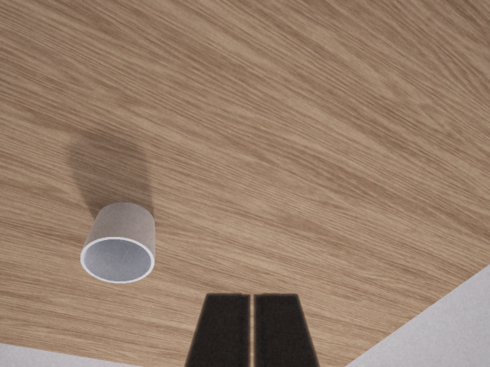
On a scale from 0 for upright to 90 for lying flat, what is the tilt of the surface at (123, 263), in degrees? 4
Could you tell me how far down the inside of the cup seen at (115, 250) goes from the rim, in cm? 4
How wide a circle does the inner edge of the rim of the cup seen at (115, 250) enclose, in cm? 6
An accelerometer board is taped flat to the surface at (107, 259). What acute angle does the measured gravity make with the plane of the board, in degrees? 4
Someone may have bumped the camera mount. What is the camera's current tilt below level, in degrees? 51
